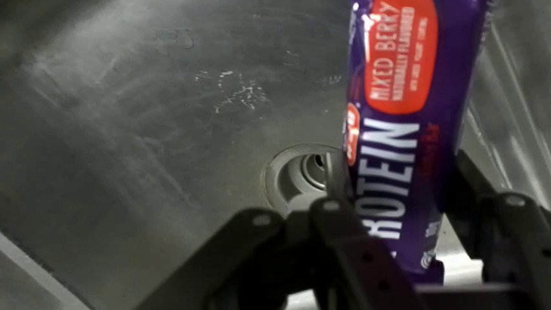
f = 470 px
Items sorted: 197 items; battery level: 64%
**Question:** What depth would a depth sensor at the camera report for point x=181, y=298 (metres)?
**Answer:** 0.095

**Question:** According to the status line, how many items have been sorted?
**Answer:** 197 items

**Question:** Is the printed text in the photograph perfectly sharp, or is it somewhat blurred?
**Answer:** The printed text is somewhat blurred.

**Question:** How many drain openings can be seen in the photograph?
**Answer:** One drain opening can be seen.

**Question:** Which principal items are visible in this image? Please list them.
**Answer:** Wrapped bar, metal sink, drain, black gripper

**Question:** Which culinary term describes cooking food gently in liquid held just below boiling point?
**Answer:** Simmering

